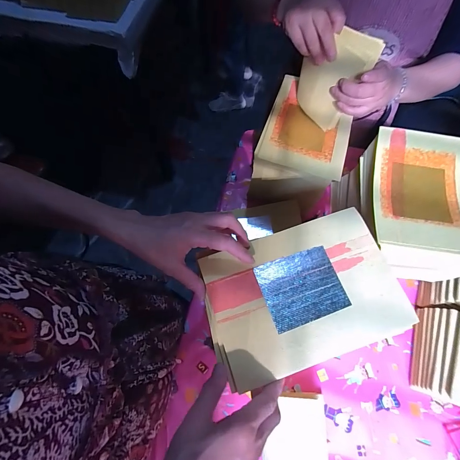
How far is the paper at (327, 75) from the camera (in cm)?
47.9
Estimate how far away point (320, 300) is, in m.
0.333
